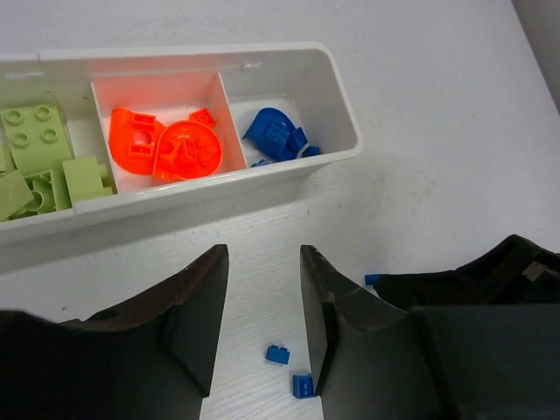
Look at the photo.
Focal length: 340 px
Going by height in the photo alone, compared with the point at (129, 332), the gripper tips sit higher.
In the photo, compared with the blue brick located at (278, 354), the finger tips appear higher.
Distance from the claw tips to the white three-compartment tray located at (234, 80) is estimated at 17.4 cm.
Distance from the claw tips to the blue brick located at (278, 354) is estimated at 14.2 cm.
